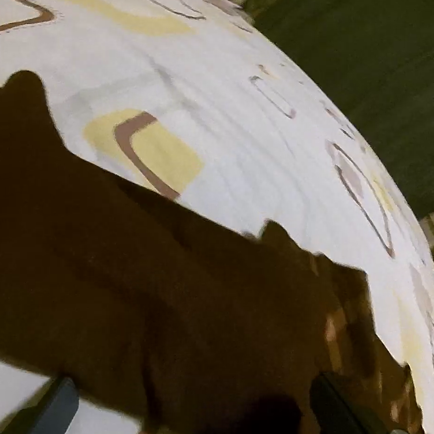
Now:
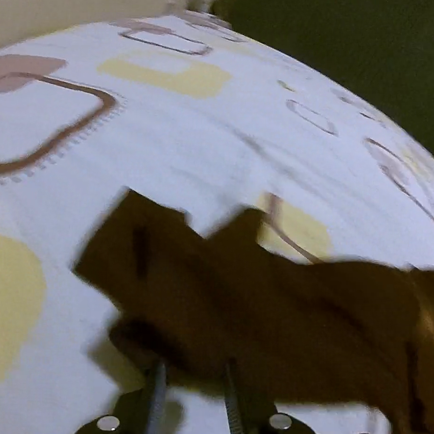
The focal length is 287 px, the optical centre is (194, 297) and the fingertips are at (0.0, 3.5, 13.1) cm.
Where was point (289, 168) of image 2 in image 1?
[194, 104]
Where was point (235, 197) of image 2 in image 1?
[91, 100]
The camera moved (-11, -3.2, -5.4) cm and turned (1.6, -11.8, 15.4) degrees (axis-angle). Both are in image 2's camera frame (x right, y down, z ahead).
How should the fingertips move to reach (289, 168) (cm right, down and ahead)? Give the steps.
Match in image 1: (194, 104)
Lens distortion: too large to triangulate
Estimated depth ~ 29.5 cm
Right of the camera ~ 11.0 cm
Down from the camera ~ -15.0 cm
Offset = (right, down, depth) - fingertips = (11.0, -15.0, 29.5) - (0.0, 3.5, 13.1) = (11.0, -18.5, 16.4) cm
Would the fingertips close on that exact spot? no
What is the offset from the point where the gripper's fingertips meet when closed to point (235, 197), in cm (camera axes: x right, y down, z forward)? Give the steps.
Match in image 1: (91, 100)
Lens distortion: too large to triangulate
Estimated depth ~ 23.6 cm
Right of the camera ~ 3.5 cm
Down from the camera ~ -8.7 cm
Offset = (right, down, depth) - fingertips = (3.5, -8.7, 23.6) - (0.0, 3.5, 13.1) = (3.5, -12.2, 10.5) cm
Would the fingertips close on that exact spot? no
